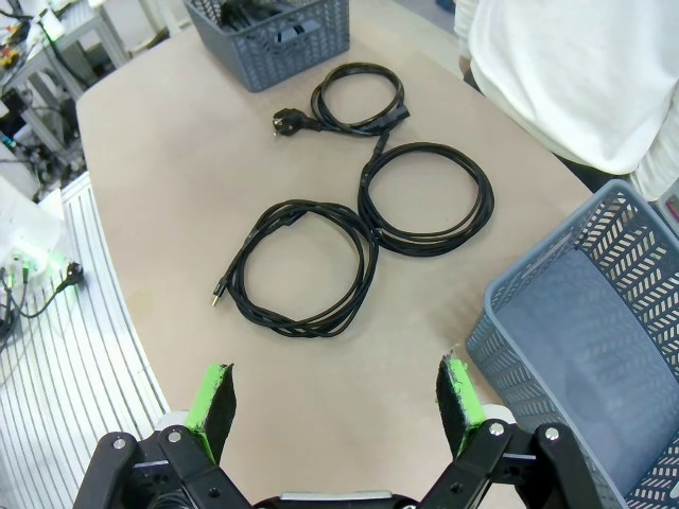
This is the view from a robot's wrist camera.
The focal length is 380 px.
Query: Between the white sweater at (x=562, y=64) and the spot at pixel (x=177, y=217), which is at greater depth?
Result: The spot at pixel (x=177, y=217).
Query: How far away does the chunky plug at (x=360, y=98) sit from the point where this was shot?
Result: 21.7 inches.
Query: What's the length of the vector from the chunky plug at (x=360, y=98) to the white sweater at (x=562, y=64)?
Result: 11.9 inches.
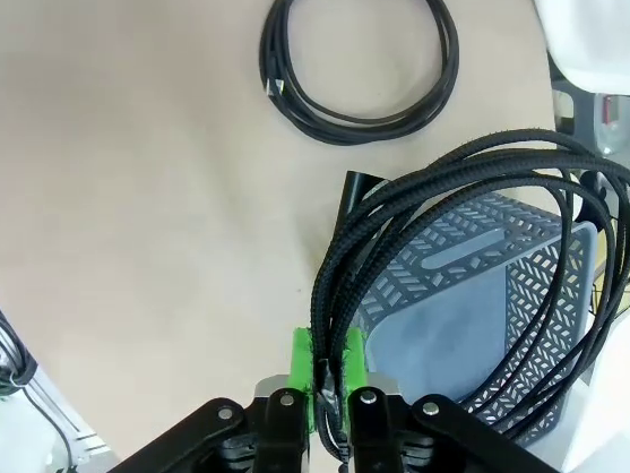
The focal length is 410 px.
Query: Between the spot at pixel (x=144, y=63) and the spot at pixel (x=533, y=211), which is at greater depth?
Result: The spot at pixel (x=533, y=211).
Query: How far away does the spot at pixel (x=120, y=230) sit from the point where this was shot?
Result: 12.2 inches.
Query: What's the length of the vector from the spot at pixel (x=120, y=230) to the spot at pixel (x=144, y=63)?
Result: 5.2 inches.
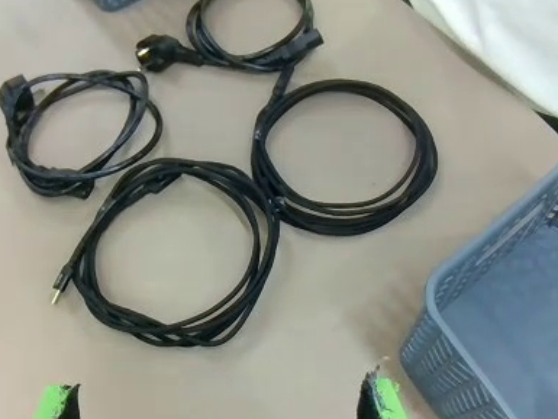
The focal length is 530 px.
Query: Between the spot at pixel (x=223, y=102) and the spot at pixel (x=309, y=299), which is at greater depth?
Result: The spot at pixel (x=223, y=102).
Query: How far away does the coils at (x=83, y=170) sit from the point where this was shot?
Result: 17.8 inches.
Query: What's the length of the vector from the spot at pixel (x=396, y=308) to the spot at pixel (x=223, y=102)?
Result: 10.1 inches.
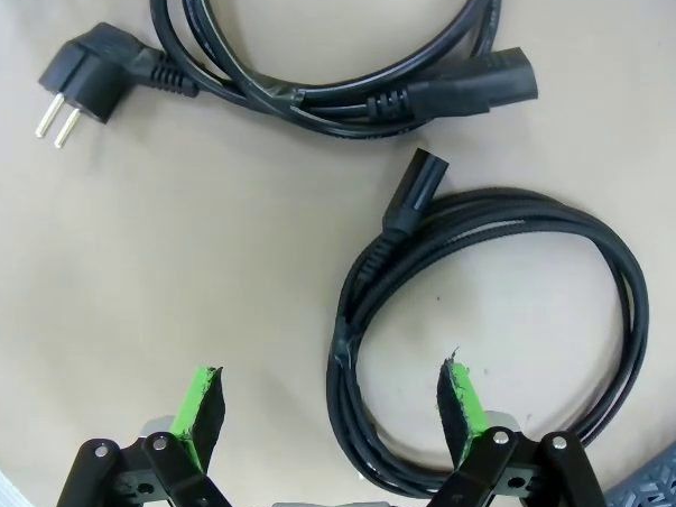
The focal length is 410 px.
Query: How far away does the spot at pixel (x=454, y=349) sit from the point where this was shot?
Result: 7.0 inches.
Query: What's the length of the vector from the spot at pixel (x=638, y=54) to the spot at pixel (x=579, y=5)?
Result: 1.5 inches.
